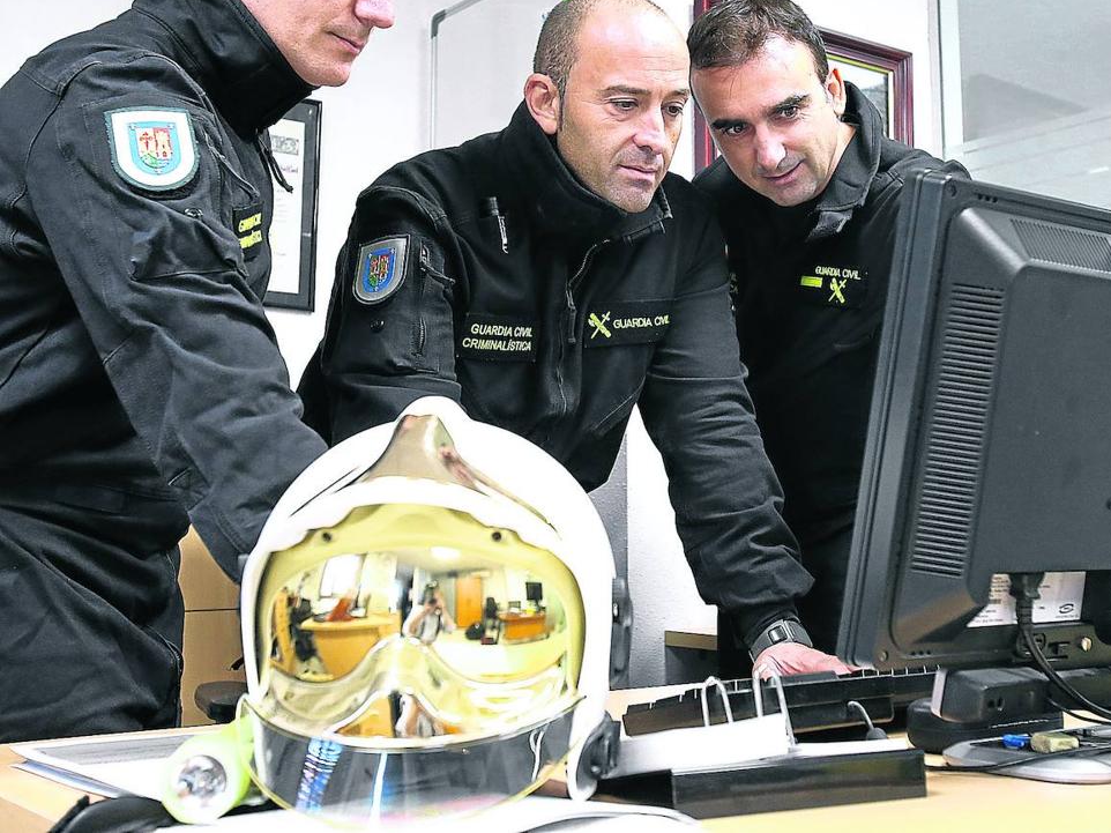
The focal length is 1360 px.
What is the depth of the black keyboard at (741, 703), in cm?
103.9
